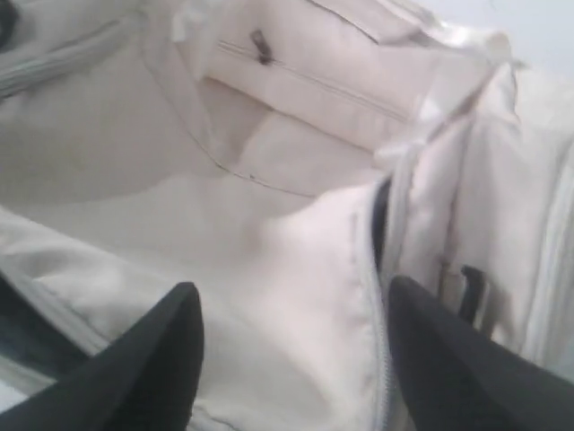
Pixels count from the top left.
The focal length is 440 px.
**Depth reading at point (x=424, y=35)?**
Somewhere near 38 cm.

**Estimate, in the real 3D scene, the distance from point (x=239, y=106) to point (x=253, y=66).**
It's about 4 cm.

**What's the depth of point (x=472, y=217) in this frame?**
I'd estimate 22 cm.

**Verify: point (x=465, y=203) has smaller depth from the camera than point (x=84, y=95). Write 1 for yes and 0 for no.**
1

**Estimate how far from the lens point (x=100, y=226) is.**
That's 32 cm.

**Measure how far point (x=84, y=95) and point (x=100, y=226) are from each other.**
The distance is about 9 cm.

